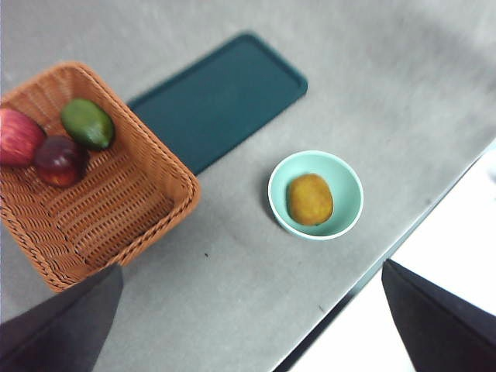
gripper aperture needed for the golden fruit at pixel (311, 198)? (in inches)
Roughly 2.2 in.

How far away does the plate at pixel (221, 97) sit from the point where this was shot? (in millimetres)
Roughly 559 mm.

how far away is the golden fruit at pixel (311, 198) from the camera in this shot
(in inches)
Roughly 17.5 in.

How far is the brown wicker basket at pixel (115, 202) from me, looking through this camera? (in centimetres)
Roughly 46.8 cm.

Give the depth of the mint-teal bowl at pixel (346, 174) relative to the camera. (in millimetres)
Roughly 462 mm.

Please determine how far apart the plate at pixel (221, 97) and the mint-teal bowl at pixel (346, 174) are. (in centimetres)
Roughly 23.6 cm.

